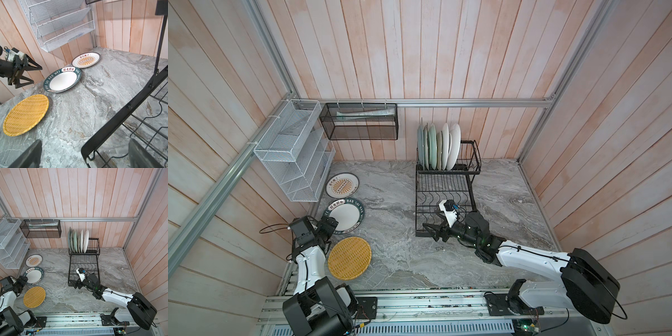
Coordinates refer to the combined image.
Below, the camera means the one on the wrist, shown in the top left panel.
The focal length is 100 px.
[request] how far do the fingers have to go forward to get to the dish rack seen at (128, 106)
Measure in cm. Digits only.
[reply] 13.6
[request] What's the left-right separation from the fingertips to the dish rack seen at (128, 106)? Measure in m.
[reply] right: 0.110
